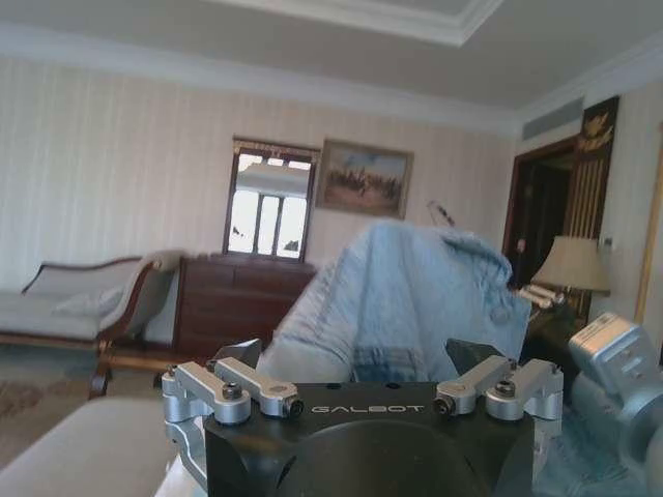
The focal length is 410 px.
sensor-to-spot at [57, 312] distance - 2.7 m
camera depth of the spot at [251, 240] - 3.5 m
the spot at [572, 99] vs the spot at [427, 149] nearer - The spot at [572, 99]
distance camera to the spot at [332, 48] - 2.9 m
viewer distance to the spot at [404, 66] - 3.1 m
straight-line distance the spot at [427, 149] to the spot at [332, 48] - 1.2 m
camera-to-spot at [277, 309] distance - 3.1 m
